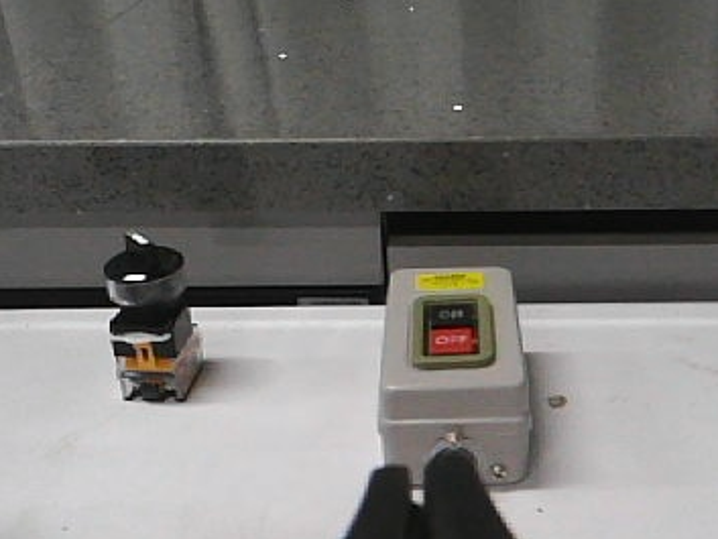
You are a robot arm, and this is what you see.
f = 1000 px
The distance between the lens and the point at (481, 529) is 9.4 centimetres.
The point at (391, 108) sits 53.5 centimetres from the camera.
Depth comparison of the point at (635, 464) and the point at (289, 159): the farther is the point at (289, 159).
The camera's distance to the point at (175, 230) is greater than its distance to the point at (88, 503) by 12.2 centimetres.
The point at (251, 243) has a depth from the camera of 53.2 centimetres.
